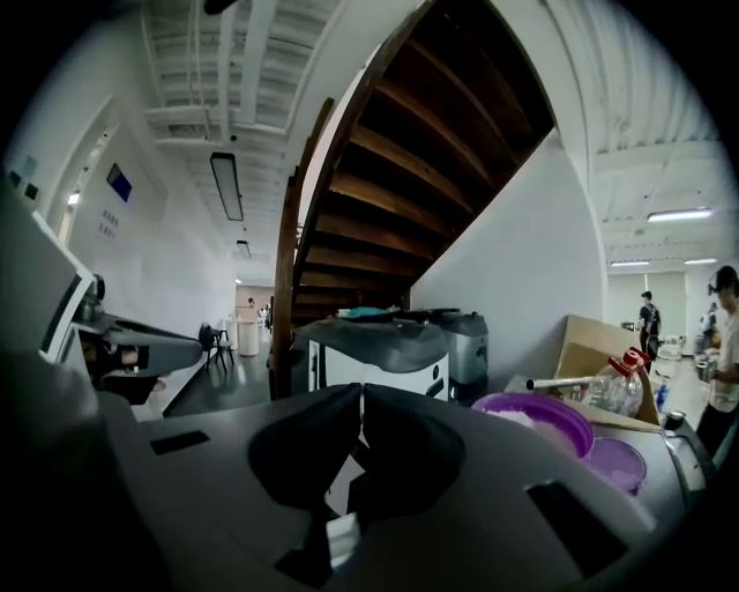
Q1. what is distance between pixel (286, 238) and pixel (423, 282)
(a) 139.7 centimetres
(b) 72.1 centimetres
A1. a

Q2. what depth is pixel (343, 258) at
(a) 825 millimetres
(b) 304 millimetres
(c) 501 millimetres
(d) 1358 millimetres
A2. d

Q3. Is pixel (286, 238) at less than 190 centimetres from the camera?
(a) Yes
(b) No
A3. a

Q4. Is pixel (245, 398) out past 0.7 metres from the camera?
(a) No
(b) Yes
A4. b

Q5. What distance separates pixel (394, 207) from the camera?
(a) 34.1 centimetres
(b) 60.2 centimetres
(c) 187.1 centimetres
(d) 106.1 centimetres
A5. d

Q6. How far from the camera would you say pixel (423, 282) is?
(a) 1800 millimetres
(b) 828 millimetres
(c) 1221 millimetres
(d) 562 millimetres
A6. a

